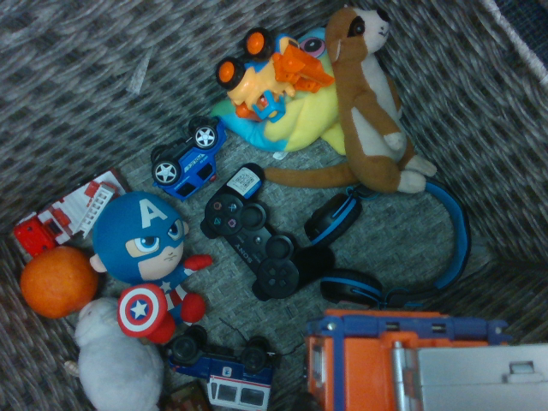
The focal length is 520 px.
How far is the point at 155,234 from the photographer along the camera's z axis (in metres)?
0.380

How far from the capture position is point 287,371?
16.67 inches

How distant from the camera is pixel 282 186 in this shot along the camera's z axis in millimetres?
428

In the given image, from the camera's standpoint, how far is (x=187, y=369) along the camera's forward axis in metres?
0.404

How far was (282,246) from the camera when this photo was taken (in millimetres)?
390

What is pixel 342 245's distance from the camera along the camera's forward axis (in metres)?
0.416

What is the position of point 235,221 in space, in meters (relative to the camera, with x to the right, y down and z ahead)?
(-0.030, 0.016, 0.400)

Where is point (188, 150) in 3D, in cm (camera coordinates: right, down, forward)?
(-6.6, -3.9, 39.9)

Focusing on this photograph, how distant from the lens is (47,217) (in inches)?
17.17

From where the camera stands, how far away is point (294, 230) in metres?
0.425

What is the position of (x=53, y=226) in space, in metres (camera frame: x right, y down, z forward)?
(-0.185, 0.022, 0.437)

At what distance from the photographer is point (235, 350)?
1.387 ft
